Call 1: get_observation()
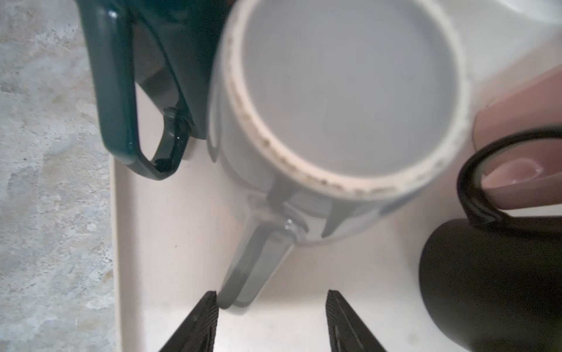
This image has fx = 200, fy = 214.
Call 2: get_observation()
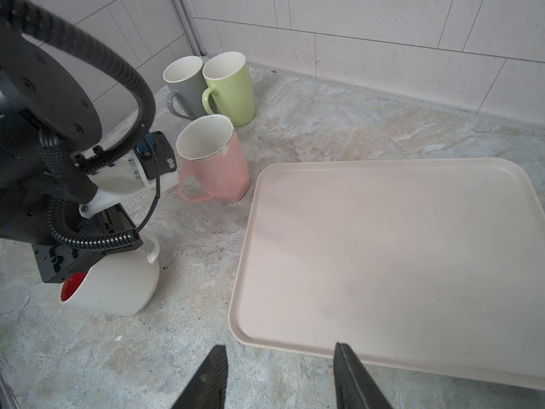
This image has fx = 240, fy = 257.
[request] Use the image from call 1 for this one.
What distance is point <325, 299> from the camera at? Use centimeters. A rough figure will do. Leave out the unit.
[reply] 14
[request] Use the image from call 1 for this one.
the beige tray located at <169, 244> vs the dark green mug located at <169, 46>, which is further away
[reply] beige tray
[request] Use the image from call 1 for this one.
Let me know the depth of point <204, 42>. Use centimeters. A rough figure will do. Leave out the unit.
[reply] 8
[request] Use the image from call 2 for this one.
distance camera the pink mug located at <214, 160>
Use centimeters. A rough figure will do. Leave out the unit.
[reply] 34
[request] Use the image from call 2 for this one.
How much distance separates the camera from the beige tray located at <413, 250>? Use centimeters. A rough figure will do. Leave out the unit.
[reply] 32
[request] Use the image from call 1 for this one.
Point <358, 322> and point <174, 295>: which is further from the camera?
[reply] point <174, 295>
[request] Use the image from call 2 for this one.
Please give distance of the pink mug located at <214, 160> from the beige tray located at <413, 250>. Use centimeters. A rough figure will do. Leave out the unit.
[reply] 29
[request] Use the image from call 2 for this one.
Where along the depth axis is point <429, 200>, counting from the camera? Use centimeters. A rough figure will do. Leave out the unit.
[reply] 35
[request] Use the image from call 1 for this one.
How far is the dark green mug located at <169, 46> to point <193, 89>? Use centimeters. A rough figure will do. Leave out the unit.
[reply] 2
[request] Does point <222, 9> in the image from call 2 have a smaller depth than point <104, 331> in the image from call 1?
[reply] No.
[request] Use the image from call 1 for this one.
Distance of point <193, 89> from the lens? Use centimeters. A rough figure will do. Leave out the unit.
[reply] 9
